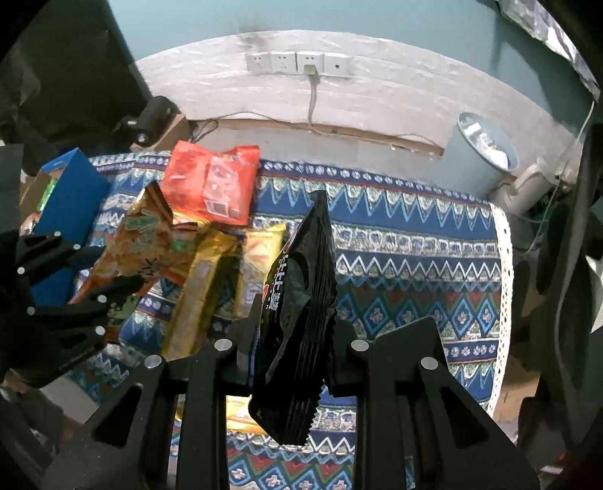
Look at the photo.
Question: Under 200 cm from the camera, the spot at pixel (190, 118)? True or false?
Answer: True

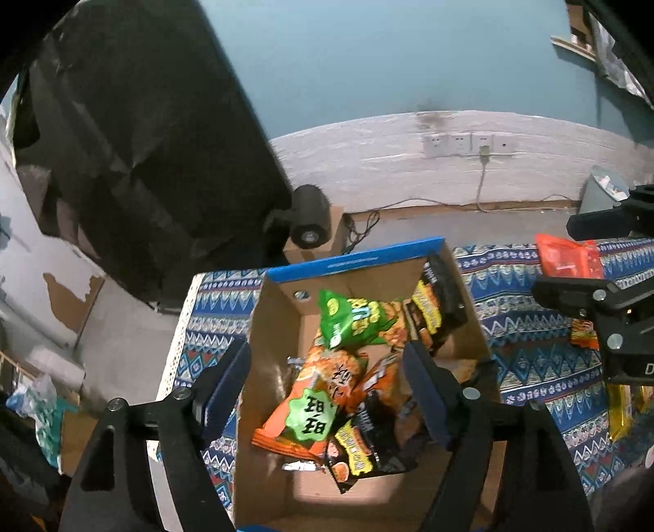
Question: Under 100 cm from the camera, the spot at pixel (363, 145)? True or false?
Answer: True

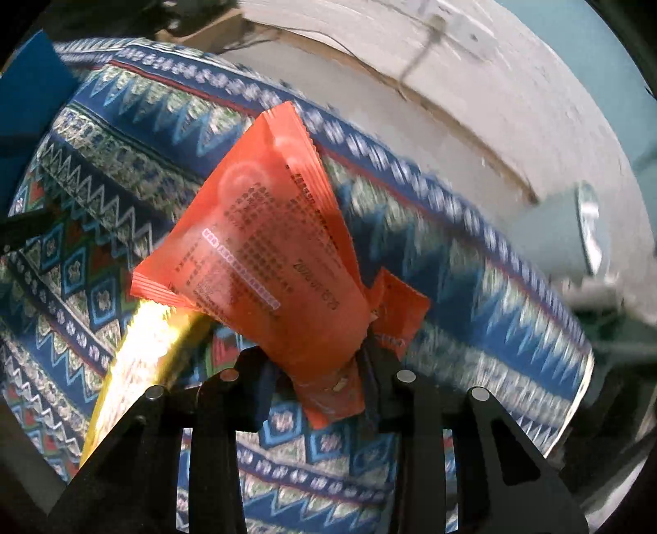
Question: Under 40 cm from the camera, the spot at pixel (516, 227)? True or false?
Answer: False

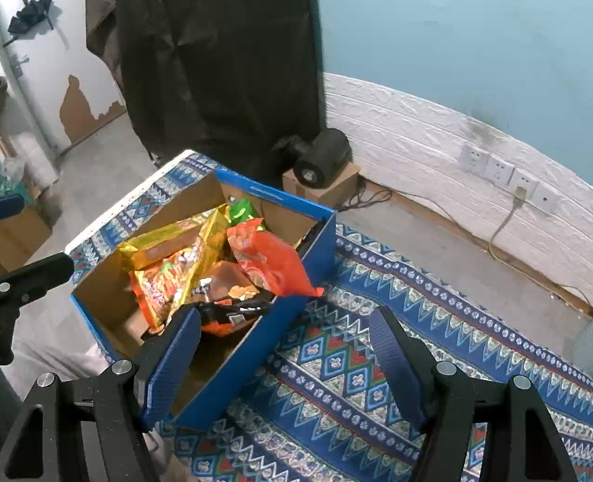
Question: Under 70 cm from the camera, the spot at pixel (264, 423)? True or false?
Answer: True

